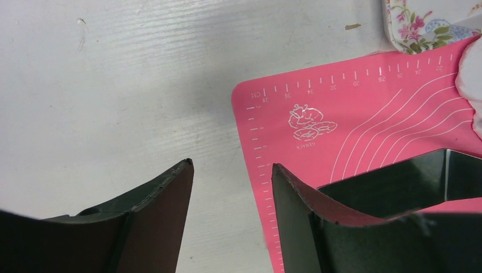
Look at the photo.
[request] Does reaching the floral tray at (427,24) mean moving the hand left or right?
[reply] With respect to the fingers, the floral tray at (427,24) is located on the right.
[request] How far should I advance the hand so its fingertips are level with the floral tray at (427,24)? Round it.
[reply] Ignoring sideways offset, the floral tray at (427,24) is ahead of the fingertips along the approach axis by 11 centimetres.
